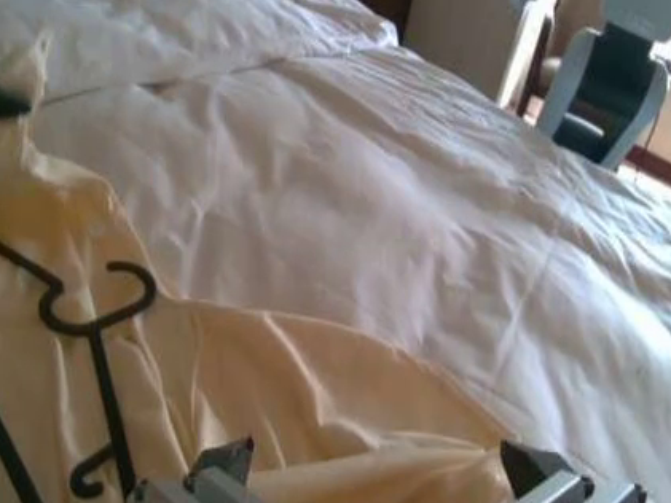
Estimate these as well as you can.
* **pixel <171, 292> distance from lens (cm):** 52
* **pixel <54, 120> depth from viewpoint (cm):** 68
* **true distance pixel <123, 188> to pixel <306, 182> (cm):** 25
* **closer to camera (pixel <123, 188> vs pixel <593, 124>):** pixel <123, 188>
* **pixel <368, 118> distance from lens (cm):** 99
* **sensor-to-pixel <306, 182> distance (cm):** 74
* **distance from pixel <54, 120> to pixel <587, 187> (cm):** 99
